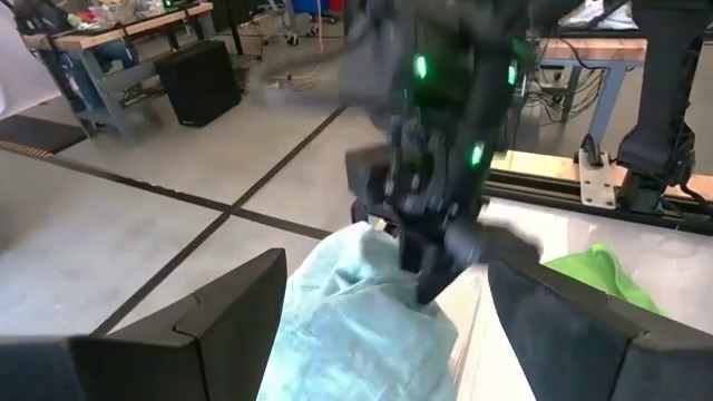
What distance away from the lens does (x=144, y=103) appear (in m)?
3.204

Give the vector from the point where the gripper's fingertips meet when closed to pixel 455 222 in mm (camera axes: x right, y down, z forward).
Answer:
(55, -7, 133)

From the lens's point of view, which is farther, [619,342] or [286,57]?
[286,57]

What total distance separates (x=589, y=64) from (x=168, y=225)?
224.6cm

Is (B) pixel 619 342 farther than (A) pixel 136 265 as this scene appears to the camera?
No

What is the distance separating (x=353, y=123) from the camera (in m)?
2.967

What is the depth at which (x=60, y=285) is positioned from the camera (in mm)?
1826

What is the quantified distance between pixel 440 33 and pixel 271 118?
316.7 cm

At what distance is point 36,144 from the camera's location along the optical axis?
3.189 m

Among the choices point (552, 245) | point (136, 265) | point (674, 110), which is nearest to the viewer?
point (674, 110)

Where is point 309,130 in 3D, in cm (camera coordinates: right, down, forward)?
(-40.3, -59.2, 294.0)

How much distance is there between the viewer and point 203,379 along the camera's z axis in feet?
0.199

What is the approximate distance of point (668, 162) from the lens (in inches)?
19.71

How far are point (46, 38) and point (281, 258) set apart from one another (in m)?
3.716

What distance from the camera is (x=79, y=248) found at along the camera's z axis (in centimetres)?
204.1

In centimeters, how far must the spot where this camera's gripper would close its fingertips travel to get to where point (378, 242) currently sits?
24.4

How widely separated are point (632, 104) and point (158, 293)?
3195 mm

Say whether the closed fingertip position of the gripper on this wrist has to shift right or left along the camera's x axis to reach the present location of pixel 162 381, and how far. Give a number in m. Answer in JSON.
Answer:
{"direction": "left", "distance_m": 0.037}

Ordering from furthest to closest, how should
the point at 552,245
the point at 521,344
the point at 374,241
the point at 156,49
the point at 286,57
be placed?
the point at 286,57, the point at 156,49, the point at 552,245, the point at 374,241, the point at 521,344

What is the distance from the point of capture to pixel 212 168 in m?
2.602

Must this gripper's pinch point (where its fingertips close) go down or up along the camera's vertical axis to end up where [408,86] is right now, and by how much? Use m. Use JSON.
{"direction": "up", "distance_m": 0.084}

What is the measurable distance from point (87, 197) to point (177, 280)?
1.250 m

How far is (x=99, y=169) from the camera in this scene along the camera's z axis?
9.038 ft

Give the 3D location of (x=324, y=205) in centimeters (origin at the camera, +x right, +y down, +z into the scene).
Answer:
(-20.1, 1.1, 214.7)

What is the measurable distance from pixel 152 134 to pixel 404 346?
3.494 m

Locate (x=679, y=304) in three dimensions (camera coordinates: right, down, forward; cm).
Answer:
(42.2, 13.3, 47.0)

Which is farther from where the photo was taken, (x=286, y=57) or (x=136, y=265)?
(x=286, y=57)
